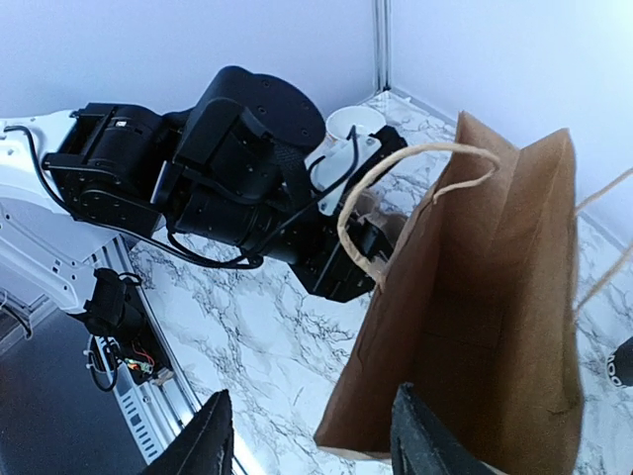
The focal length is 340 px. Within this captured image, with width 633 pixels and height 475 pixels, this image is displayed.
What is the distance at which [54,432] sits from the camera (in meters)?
0.409

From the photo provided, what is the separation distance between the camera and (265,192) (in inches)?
8.18

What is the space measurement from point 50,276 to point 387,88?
0.841 m

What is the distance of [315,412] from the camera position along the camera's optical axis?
0.408 metres

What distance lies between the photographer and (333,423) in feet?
0.480

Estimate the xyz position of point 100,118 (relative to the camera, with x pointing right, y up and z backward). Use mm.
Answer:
(-142, 79, -195)

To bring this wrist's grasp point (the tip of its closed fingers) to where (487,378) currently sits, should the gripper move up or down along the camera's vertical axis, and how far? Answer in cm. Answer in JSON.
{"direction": "down", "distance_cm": 12.7}

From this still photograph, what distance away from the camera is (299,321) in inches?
19.22

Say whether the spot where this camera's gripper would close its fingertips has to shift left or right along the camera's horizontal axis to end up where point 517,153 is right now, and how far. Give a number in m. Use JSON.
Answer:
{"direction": "right", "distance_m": 0.164}

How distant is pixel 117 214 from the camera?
0.197 m

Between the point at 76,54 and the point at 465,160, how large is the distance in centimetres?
52.6

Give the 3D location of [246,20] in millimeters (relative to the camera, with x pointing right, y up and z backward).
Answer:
(-109, 381, -520)

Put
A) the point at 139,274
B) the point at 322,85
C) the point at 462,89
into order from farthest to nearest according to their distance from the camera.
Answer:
the point at 322,85 > the point at 462,89 > the point at 139,274

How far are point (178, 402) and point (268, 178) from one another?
40.4 cm

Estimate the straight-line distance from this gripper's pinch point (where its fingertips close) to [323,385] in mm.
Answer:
368

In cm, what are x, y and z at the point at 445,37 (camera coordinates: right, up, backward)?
(28.3, 40.7, -58.5)

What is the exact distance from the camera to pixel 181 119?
225 millimetres

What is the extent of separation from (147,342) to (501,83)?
2.578 feet

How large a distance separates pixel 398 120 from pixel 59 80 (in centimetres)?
66.4

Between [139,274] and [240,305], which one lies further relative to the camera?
[139,274]

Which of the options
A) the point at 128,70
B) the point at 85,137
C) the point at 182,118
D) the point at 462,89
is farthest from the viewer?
the point at 462,89

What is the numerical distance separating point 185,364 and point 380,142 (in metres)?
0.417

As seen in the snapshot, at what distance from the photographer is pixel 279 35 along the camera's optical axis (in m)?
0.581

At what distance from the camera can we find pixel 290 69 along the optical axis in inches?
25.66

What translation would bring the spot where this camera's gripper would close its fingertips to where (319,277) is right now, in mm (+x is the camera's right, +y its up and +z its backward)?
(7, 20, -156)

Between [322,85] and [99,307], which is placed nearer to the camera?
[99,307]

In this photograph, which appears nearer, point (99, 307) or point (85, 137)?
point (85, 137)
